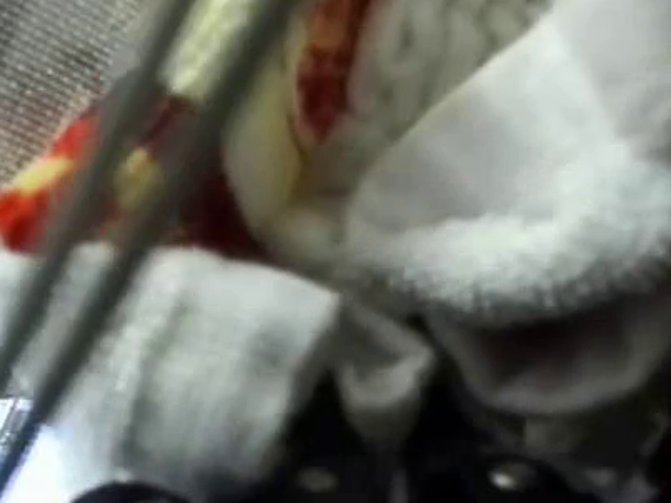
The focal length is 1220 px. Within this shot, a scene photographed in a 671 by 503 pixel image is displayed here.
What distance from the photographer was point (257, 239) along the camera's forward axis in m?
0.157

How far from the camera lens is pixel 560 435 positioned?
149 mm

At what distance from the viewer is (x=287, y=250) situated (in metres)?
0.156

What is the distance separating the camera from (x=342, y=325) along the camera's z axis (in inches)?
5.86
